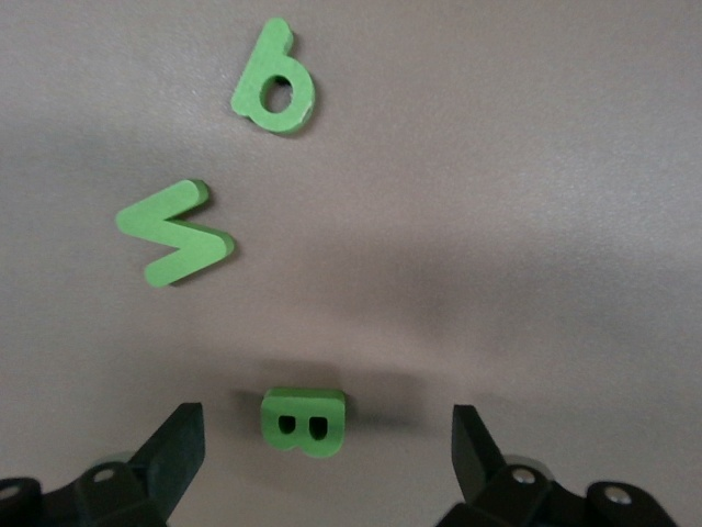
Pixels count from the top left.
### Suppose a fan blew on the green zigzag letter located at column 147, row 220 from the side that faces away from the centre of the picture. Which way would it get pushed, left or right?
right

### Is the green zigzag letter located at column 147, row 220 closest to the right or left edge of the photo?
left

